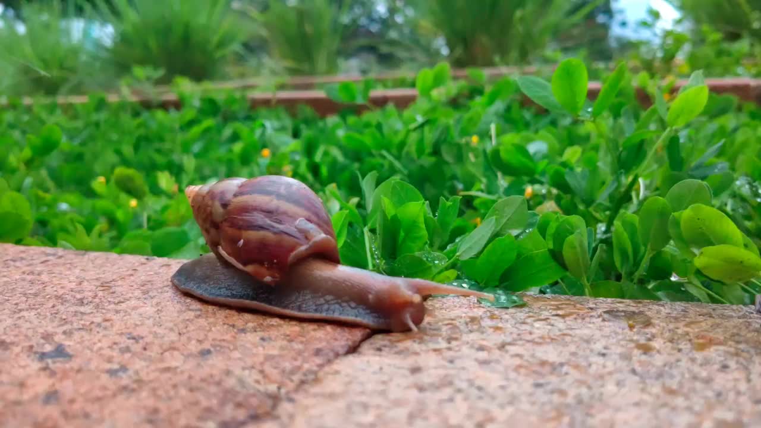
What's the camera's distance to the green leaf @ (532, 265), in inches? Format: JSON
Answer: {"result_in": 16.7}
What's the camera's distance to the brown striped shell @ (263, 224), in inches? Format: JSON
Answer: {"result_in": 15.9}
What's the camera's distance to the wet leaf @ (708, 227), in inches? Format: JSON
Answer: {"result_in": 15.2}
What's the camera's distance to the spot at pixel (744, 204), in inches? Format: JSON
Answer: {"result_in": 19.8}
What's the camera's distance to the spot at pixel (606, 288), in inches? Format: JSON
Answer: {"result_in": 17.0}
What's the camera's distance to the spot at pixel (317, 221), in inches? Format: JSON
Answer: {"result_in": 16.0}
